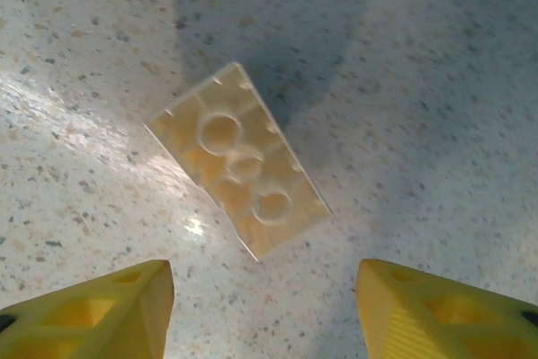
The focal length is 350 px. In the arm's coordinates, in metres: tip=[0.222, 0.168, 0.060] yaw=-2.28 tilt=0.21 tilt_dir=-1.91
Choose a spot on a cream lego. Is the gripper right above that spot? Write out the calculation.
Cream lego: pixel (238, 160)
Spot straight below the gripper: (247, 217)
Error right in the picture: about -0.003 m
Error up in the picture: about 0.021 m
Picture right, in the arm's axes = (cos(yaw), sin(yaw)) = (cos(-2.28), sin(-2.28)) = (-0.651, -0.759)
Picture up, in the arm's axes = (-sin(yaw), cos(yaw)) = (0.759, -0.651)
Move = error right * picture right + error up * picture up = -0.003 * (-0.651, -0.759) + 0.021 * (0.759, -0.651) = (0.018, -0.011) m
Target = tip + move = (0.222, 0.168) + (0.018, -0.011) = (0.240, 0.157) m
Length of the move = sqrt(0.018^2 + (-0.011)^2) = 0.021 m
Lined up (within 0.02 m)? 0.021 >= 0.02, so no
